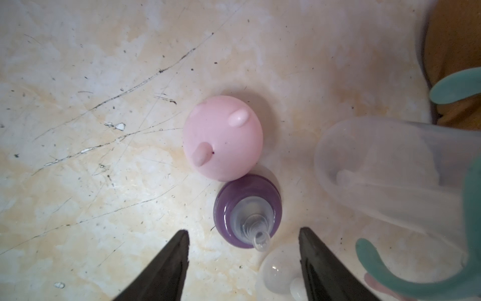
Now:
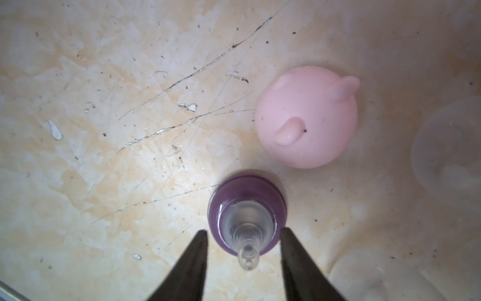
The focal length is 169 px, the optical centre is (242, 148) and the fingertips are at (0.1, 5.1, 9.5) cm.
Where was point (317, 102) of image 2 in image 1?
[220, 129]
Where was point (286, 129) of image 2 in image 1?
[197, 152]
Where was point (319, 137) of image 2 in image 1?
[225, 157]
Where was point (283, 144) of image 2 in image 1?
[196, 164]
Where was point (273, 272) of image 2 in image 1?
[210, 277]
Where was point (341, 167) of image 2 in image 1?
[263, 175]
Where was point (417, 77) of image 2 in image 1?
[315, 102]
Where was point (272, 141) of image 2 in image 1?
[192, 160]
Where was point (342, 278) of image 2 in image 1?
[271, 273]
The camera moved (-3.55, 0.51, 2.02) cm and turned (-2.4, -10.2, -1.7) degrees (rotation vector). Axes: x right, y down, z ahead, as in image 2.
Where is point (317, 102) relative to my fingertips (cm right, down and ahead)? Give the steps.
Match in image 1: (220, 129)
Lens distortion: small
With the camera's turn undone = (220, 129) rotated by (2.4, 10.2, 1.7) degrees = (251, 122)
Shift in x = 251 − 317 = -66 px
Pixels from centre = 251 − 242 = 9 px
Depth = (focal length × move right − pixels from centre × move ahead) ÷ shift = (169 × (-3.55) − 9 × 2.02) ÷ (-66) = (-599.95 − 18.18) ÷ (-66) = -618.13 ÷ (-66) = 9.4 cm
Right of the camera ≈ 4.2 cm
Down from the camera ≈ -2.4 cm
Offset = (right, down, depth) − fingertips = (4.2, -2.4, 9.4) − (0.1, 5.1, 9.5) = (4.1, -7.5, -0.1) cm
If I closed now, would that point be between the fingertips? no
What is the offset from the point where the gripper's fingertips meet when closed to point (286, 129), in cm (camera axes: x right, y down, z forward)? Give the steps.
Match in image 1: (197, 152)
Lens distortion: small
With the camera's turn undone = (197, 152) rotated by (2.4, 10.2, 1.7) degrees = (228, 144)
Shift in x = 228 − 286 = -58 px
Pixels from centre = 228 − 242 = -14 px
Depth = (focal length × move right − pixels from centre × move ahead) ÷ shift = (169 × (-3.55) − (-14) × 2.02) ÷ (-58) = (-599.95 − (-28.28)) ÷ (-58) = -571.67 ÷ (-58) = 9.9 cm
Right of the camera = (x − centre x) × depth ÷ focal length = (286 − 242) × 9.9 ÷ 169 = 2.6 cm
Down from the camera = (y − centre y) × depth ÷ focal length = (129 − 148) × 9.9 ÷ 169 = -1.1 cm
Offset = (right, down, depth) − fingertips = (2.6, -1.1, 9.9) − (0.1, 5.1, 9.5) = (2.5, -6.2, 0.4) cm
If I closed now, would that point be between the fingertips? no
